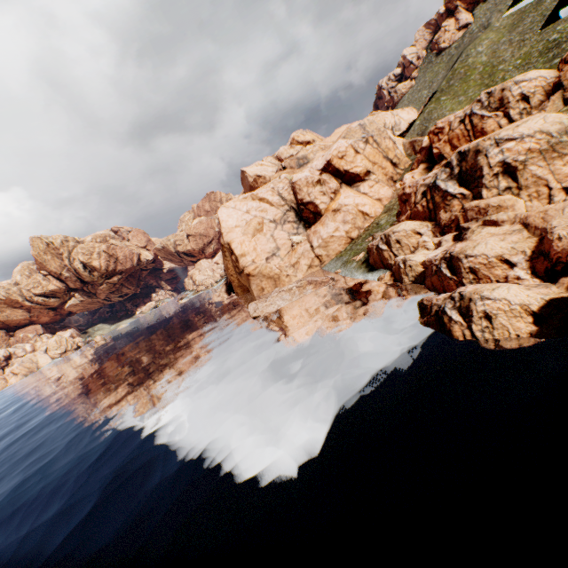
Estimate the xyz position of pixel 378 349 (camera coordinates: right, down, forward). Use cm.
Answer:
(633, 437, 1903)

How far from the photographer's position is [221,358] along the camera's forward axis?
30.7 metres

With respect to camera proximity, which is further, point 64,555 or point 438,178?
point 438,178

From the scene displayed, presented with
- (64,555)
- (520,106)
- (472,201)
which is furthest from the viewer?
(520,106)

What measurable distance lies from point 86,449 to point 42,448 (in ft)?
32.1

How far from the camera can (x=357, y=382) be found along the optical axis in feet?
54.8

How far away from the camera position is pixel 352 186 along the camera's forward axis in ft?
198

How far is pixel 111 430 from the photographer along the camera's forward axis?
25.7m

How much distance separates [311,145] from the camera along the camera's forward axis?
77.7m

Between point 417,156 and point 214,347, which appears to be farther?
point 417,156

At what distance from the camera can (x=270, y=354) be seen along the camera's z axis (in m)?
26.1

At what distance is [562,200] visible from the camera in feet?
69.1

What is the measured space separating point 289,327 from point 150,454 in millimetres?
16204

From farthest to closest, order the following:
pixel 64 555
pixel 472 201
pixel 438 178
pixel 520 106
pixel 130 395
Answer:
pixel 520 106 > pixel 130 395 > pixel 438 178 > pixel 472 201 > pixel 64 555

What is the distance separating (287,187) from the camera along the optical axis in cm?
6381

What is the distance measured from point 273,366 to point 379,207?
4228 cm

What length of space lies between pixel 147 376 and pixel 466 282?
1439 inches

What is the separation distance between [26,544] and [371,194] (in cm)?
6198

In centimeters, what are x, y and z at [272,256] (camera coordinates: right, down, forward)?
(-232, -565, 5928)

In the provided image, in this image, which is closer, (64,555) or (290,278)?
(64,555)

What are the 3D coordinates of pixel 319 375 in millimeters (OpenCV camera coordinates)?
(2422, 6191, 19141)

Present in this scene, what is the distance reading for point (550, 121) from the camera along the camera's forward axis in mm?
22578

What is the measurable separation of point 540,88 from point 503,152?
2893 cm
